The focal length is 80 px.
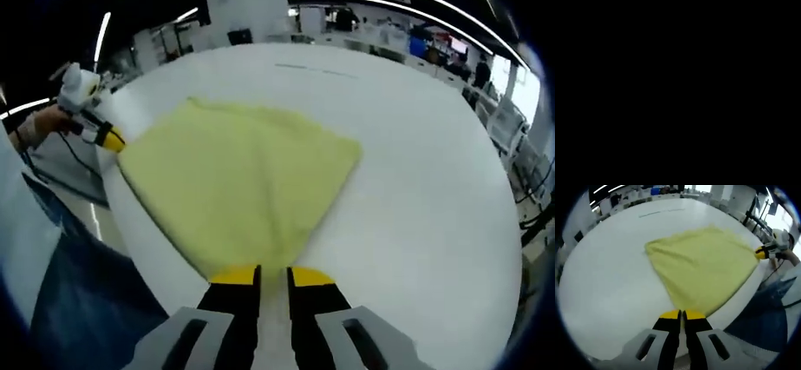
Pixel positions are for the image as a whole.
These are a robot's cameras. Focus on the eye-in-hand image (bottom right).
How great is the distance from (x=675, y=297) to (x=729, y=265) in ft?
0.533

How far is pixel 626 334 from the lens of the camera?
0.098 m

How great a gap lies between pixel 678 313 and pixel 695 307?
1.84 inches

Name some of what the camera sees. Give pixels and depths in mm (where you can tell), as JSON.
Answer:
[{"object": "white tabletop", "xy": [605, 273]}, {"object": "yellow garment", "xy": [703, 267], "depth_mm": 179}]

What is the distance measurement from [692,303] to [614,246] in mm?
314

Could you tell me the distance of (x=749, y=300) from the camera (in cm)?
14.6

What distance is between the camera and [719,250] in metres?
0.217

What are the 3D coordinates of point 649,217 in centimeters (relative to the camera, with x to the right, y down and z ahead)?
(-16.4, -28.9, 31.6)

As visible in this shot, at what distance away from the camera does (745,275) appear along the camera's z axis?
181 mm

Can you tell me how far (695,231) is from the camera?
0.833 ft

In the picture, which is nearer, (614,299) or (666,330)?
(666,330)

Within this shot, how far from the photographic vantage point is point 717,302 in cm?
14.3

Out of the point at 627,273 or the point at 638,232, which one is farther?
the point at 638,232

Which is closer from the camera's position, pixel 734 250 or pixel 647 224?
pixel 734 250

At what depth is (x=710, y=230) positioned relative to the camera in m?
0.266

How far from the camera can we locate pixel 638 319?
0.389ft

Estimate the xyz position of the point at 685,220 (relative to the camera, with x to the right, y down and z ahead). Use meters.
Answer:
(0.017, -0.240, 0.304)

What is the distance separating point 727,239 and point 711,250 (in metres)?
0.126
